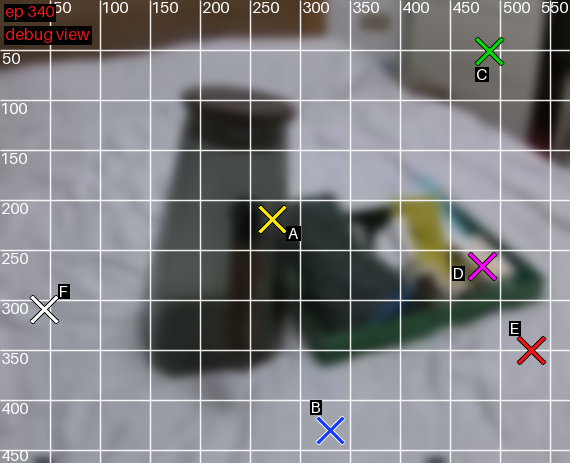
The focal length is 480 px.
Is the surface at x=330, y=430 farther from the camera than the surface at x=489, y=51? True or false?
False.
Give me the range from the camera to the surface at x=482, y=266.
0.526 m.
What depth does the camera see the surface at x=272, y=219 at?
0.397 m.
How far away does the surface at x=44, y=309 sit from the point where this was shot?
0.473 m.
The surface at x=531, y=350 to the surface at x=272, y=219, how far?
0.303 m.
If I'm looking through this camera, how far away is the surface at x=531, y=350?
0.456 m.
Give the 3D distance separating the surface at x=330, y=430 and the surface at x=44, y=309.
0.326 m.
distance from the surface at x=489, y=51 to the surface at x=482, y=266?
1.703 m.
